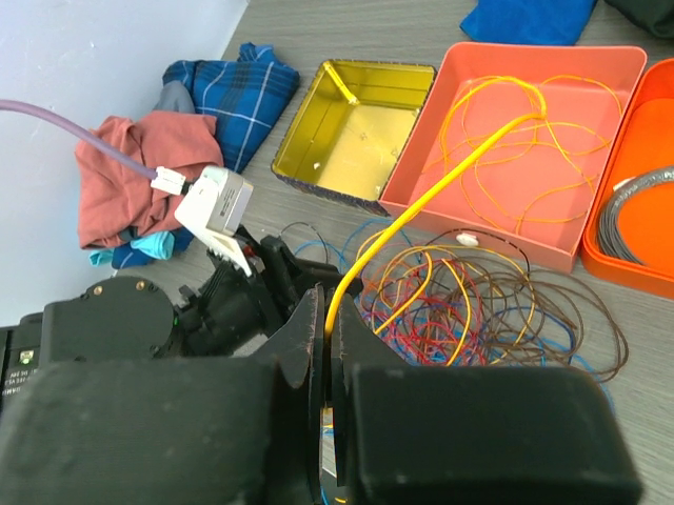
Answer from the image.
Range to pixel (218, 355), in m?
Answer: About 0.303 meters.
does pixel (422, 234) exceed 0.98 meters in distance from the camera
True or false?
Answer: false
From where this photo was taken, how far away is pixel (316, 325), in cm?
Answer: Around 10.6 centimeters.
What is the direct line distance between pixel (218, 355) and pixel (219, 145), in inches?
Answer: It comes to 15.2 inches.
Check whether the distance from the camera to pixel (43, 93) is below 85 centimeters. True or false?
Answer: true
